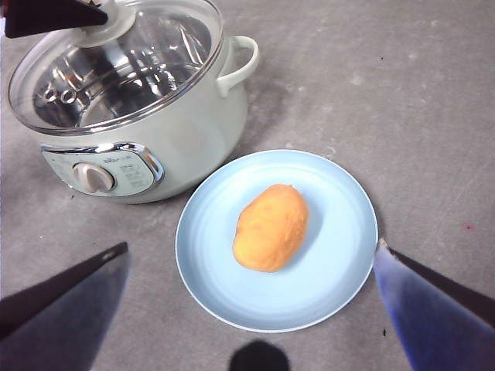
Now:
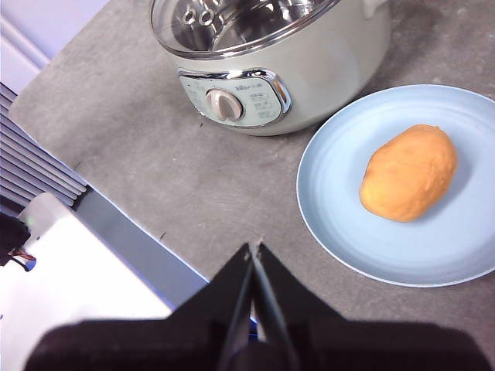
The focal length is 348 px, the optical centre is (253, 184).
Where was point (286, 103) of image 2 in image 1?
[158, 172]
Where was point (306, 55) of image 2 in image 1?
[172, 129]
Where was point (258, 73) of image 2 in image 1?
[126, 146]
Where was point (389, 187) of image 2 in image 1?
[256, 242]
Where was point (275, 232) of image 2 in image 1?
[158, 301]
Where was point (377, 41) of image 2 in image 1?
[235, 115]
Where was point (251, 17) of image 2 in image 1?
[121, 91]
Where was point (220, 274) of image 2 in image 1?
on the gripper
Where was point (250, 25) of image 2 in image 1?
[120, 98]
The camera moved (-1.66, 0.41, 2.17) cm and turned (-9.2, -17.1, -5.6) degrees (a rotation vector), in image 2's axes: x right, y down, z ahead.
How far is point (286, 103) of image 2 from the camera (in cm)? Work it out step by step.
Match in image 1: (158, 172)
Lens distortion: small
Without the rotation = (158, 172) rotated by (9.2, 17.1, 5.6) degrees = (268, 112)
Parallax in x = 268 - 286 = -18 px
Pixels from centre = 268 - 253 = 15 px
Depth = (focal length * move right - pixels from centre * move ahead) / parallax = (348 * (-1.66) - 15 * 2.17) / (-18) = (-577.68 - 32.55) / (-18) = -610.23 / (-18) = 33.9 cm
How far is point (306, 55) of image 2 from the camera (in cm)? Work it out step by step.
Match in image 1: (172, 129)
Lens distortion: small
Without the rotation = (172, 129) rotated by (9.2, 17.1, 5.6) degrees = (285, 69)
Parallax in x = 285 - 306 = -21 px
Pixels from centre = 285 - 253 = 32 px
Depth = (focal length * move right - pixels from centre * move ahead) / parallax = (348 * (-1.66) - 32 * 2.17) / (-21) = (-577.68 - 69.44) / (-21) = -647.12 / (-21) = 30.8 cm
